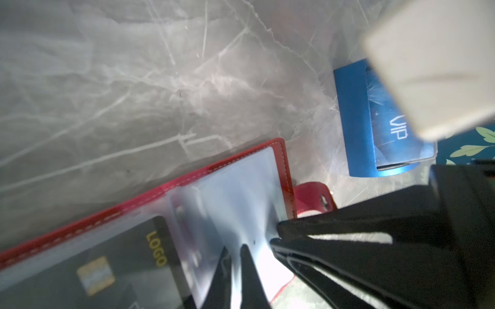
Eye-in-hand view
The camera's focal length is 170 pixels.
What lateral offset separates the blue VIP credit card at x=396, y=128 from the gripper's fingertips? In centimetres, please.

14.0 cm right to line up with the blue VIP credit card at x=396, y=128.

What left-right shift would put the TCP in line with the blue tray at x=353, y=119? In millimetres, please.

106 mm right, roughly.

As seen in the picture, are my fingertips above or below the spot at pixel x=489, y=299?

The fingertips appear above the spot at pixel x=489, y=299 in the picture.

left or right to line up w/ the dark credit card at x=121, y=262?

I'm going with left.

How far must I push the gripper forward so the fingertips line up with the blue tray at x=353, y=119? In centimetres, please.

About 9.7 cm along the axis.

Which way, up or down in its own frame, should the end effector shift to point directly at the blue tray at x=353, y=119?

To aim directly at the blue tray at x=353, y=119, the end effector must shift, in its own frame, up.

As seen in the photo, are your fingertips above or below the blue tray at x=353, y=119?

In the photo, the fingertips are below the blue tray at x=353, y=119.

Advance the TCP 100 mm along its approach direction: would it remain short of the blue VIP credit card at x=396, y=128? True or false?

false

